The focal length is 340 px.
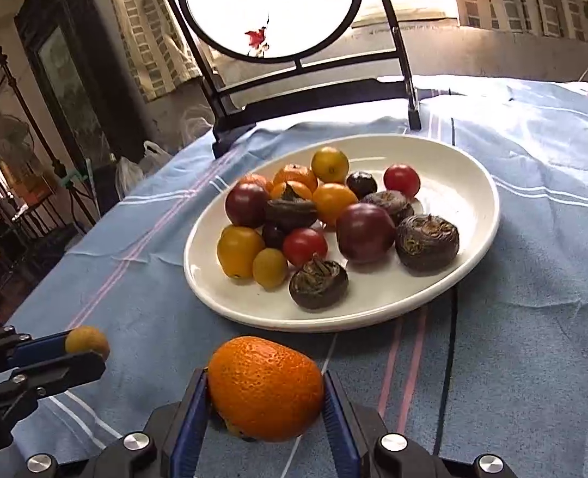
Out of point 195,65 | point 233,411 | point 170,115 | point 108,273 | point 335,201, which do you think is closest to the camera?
point 233,411

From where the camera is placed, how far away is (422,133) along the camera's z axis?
43.0 cm

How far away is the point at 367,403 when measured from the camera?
0.507ft

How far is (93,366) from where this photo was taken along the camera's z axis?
0.144 metres

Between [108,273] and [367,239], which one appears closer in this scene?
[367,239]

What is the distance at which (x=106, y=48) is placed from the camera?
4.340 ft

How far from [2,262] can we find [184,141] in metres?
3.210

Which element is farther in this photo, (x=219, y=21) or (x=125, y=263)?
(x=219, y=21)

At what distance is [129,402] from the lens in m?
0.193

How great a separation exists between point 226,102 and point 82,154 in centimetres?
153.7

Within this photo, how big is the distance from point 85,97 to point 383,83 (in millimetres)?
1572

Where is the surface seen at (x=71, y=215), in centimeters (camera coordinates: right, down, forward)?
(-180.3, -26.5, 231.2)

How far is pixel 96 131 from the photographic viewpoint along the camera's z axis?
4.912 feet

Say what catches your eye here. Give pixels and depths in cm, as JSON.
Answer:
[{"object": "orange", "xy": [264, 394], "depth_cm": 9.9}]

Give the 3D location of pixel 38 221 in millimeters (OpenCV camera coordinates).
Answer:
(-2539, -293, 2674)

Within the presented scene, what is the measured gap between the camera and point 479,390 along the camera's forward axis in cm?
14.0

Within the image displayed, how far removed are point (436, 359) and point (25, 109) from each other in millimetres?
2486

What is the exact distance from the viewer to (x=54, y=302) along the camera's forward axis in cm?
34.9
